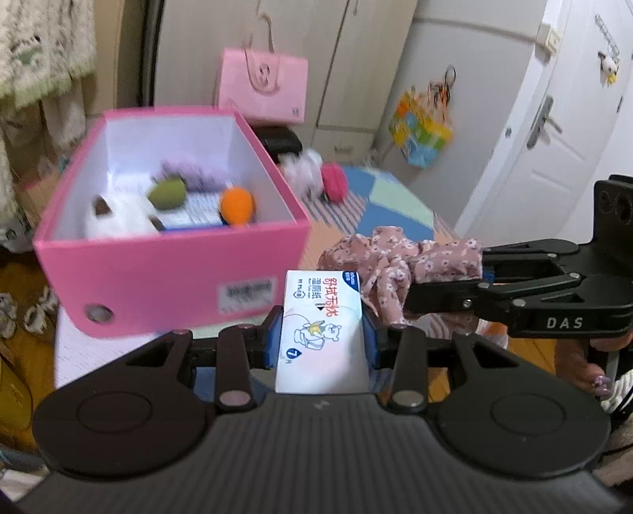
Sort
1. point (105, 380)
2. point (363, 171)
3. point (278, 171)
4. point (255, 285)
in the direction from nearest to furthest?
point (105, 380)
point (255, 285)
point (278, 171)
point (363, 171)

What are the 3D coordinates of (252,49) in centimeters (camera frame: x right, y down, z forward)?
(-24.1, -69.9, 87.4)

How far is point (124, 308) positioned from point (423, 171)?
3.792ft

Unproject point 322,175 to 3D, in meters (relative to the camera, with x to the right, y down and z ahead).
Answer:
(0.005, -0.102, 0.434)

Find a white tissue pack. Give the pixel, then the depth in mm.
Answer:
(323, 328), 129 mm

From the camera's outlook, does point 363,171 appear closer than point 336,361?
No

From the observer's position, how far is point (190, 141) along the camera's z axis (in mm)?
386

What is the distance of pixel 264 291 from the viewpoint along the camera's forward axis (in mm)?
239

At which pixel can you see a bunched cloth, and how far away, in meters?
[391,265], 0.164 meters

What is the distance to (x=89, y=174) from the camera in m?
0.247

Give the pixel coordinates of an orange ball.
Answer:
[237, 206]

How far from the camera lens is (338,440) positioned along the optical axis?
48 millimetres

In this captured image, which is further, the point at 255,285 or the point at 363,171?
the point at 363,171

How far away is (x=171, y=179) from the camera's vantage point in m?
0.331

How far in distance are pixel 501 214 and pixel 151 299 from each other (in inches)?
47.89

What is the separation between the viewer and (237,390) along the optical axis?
6.4 cm

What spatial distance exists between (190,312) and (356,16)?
122.4cm

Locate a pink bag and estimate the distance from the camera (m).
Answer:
(262, 85), 0.890 m

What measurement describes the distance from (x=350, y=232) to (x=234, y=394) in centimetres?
35.2

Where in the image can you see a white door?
[551,132]

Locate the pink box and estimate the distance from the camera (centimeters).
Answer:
[170, 272], 18.2 centimeters

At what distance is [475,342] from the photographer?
83 millimetres

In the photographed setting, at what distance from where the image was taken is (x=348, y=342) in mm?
124
